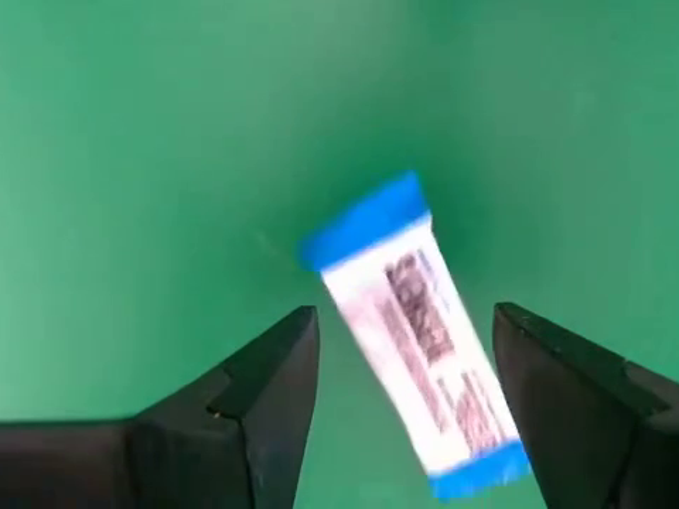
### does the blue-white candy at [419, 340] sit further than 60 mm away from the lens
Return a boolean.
True

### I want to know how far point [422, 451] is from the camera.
128 mm

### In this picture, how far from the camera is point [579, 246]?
124 mm

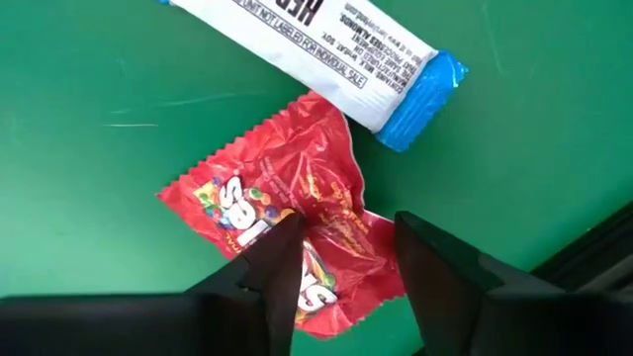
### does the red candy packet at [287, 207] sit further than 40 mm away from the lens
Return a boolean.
True

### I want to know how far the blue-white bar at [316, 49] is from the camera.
91 mm

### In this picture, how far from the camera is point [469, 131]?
111 mm

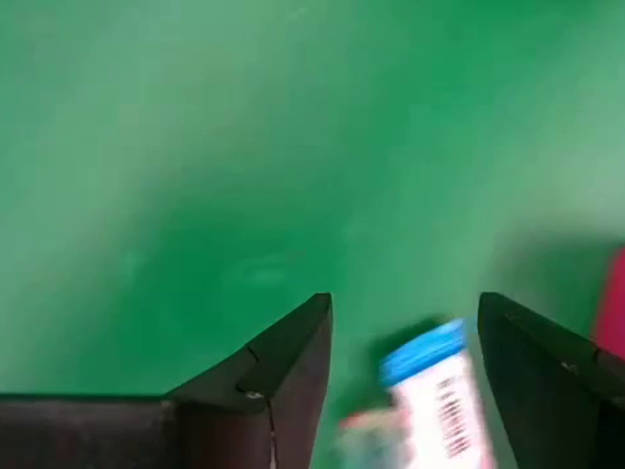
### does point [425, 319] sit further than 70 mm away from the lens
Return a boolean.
True

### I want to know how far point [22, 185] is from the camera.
123 mm

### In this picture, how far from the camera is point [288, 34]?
145 mm

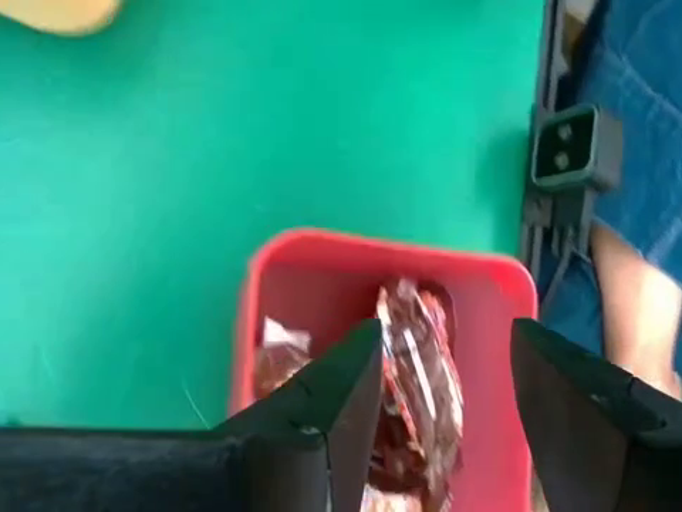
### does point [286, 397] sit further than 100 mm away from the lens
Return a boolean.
False

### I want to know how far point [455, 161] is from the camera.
270 mm

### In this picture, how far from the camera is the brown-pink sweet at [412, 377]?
191 mm

